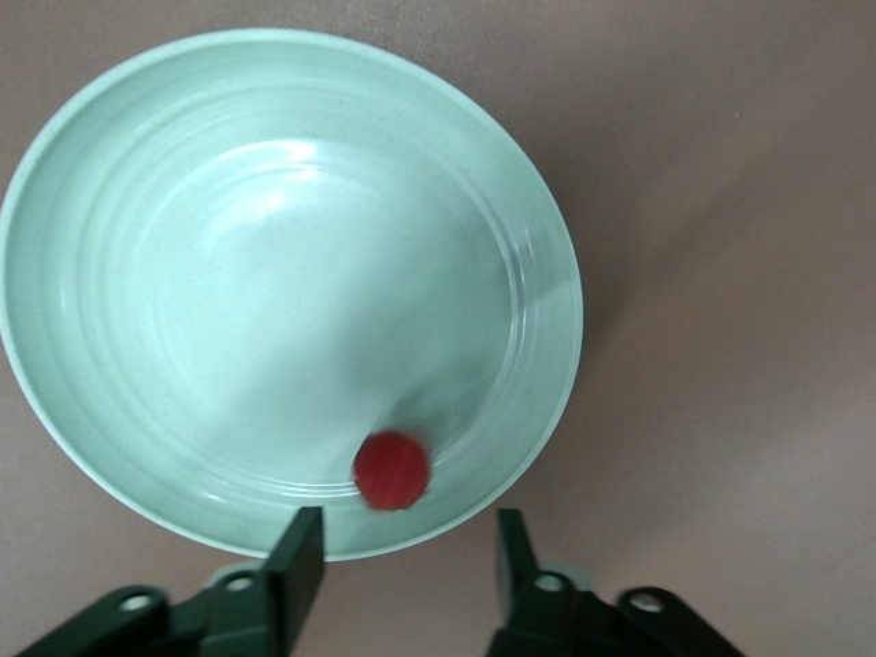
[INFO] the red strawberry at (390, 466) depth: 8 inches
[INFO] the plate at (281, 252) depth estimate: 8 inches
